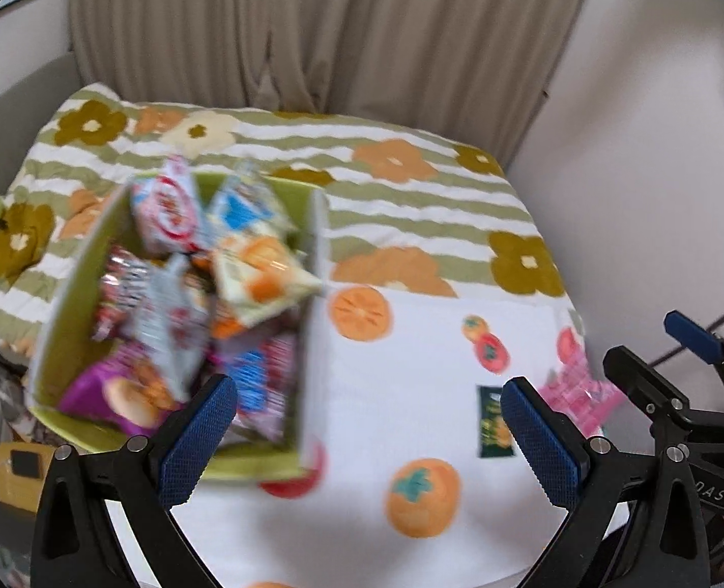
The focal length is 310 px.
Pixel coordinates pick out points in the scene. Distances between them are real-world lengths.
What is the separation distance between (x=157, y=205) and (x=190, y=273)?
0.083 meters

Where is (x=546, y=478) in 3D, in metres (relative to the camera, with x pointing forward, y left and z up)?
(0.071, -0.055, -0.056)

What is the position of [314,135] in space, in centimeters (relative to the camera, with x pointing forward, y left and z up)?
(98.7, 16.9, 55.2)

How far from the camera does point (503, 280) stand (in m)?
0.763

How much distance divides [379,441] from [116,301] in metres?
0.316

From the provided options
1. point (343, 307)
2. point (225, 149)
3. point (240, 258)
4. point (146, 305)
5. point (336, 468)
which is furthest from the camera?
point (225, 149)

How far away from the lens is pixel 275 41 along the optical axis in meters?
0.874

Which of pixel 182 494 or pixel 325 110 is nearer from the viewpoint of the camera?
pixel 182 494

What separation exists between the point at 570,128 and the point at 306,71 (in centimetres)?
106.7

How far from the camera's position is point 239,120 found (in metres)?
0.938

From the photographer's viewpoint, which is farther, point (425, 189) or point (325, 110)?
point (325, 110)

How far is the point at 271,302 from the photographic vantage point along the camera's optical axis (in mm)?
254

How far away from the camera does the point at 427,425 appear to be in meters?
0.336

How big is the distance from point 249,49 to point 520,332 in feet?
4.278

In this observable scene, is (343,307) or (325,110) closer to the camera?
(343,307)

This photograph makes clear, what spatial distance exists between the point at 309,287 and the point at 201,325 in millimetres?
102

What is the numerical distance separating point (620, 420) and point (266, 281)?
99.4 cm

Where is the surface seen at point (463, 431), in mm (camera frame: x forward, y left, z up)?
(338, -121, -165)

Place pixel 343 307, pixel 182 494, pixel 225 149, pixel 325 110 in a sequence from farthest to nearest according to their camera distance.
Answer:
pixel 325 110 → pixel 225 149 → pixel 343 307 → pixel 182 494

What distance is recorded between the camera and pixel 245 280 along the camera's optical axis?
24.8 centimetres

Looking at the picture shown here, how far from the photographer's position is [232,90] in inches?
41.66

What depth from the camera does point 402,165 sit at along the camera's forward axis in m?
0.986

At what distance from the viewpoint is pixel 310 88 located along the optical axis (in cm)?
108.2
